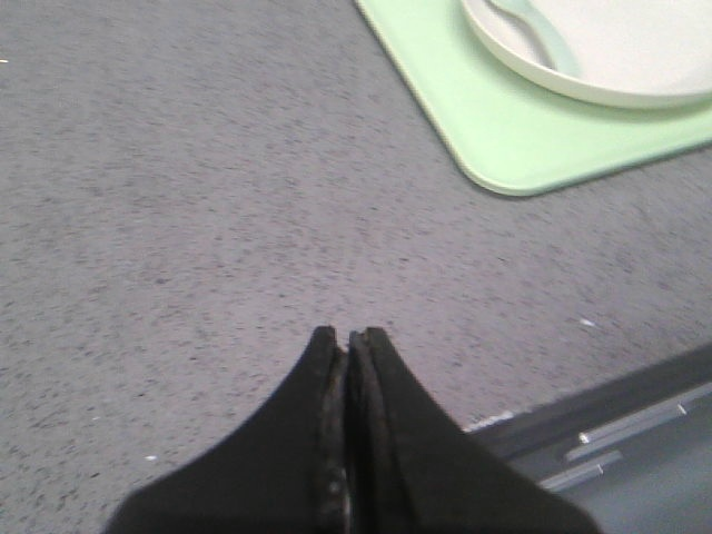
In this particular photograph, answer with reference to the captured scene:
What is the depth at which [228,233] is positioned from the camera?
321 mm

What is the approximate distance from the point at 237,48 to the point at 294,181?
0.475 feet

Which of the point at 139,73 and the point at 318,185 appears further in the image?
the point at 139,73

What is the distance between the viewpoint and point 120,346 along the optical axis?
278 mm

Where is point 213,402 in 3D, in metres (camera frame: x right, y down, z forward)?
(-0.069, 0.076, 0.262)

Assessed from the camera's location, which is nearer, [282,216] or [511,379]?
[511,379]

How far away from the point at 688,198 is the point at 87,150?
0.382 meters

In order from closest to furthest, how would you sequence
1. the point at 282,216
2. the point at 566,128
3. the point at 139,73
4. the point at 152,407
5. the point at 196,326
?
the point at 152,407 → the point at 196,326 → the point at 282,216 → the point at 566,128 → the point at 139,73

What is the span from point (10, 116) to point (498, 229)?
13.23 inches

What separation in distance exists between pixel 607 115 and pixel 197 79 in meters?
0.292

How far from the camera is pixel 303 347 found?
0.279 meters

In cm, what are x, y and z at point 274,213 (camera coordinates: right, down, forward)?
(-5.0, -1.8, 33.0)

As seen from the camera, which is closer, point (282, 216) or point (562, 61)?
point (282, 216)

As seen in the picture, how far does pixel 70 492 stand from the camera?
0.783 feet

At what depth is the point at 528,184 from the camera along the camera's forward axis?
337 millimetres

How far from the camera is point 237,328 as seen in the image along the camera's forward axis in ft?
0.934

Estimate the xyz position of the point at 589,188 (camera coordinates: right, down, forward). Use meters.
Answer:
(0.145, -0.034, 0.344)

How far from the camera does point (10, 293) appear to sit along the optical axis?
297mm

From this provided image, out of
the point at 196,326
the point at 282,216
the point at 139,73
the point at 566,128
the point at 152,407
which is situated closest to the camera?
the point at 152,407

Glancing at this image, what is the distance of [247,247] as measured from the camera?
0.315 metres

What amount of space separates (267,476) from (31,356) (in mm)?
262

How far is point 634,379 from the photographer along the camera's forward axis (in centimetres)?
28.0

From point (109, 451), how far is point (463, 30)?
14.75 inches
